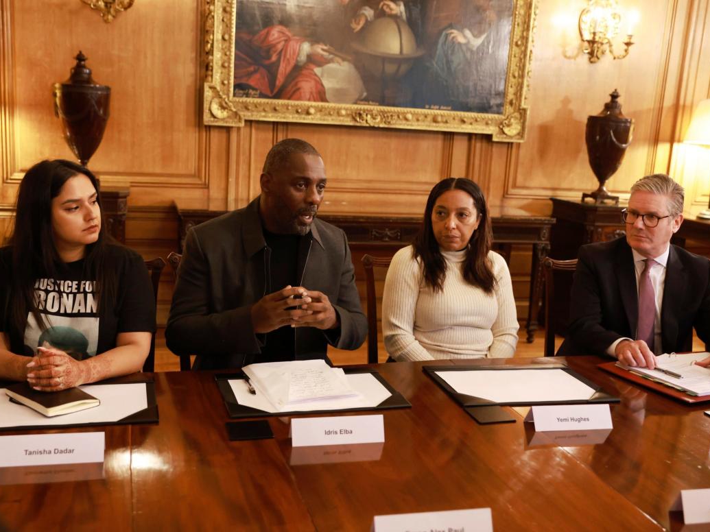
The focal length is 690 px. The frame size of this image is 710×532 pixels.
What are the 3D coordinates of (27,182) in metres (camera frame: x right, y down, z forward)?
(-0.88, -0.23, 1.86)

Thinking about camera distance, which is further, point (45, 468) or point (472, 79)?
point (472, 79)

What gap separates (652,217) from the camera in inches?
90.4

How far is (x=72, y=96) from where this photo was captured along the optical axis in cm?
376

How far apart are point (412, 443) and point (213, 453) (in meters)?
0.39

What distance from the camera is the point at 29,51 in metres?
4.04

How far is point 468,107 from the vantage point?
186 inches

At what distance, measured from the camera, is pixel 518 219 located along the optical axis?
15.0 feet

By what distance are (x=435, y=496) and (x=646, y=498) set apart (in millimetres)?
373

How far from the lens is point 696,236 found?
15.9 ft

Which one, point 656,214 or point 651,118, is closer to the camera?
point 656,214

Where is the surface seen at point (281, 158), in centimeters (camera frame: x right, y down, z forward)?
(-22, -33, 209)

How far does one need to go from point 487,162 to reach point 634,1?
5.04 feet

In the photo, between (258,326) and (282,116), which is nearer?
(258,326)

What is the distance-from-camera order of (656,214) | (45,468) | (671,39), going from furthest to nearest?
(671,39)
(656,214)
(45,468)

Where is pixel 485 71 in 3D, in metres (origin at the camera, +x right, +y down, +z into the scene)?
(0.88, -1.32, 4.70)

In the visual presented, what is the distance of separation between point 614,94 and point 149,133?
3.05m

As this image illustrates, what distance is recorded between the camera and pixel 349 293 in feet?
7.43

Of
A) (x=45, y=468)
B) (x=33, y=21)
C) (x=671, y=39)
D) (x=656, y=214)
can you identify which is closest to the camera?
(x=45, y=468)

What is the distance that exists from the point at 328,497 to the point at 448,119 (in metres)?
3.87

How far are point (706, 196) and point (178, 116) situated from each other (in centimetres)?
394

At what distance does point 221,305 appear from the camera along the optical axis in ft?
6.96

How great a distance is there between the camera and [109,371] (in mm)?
1637
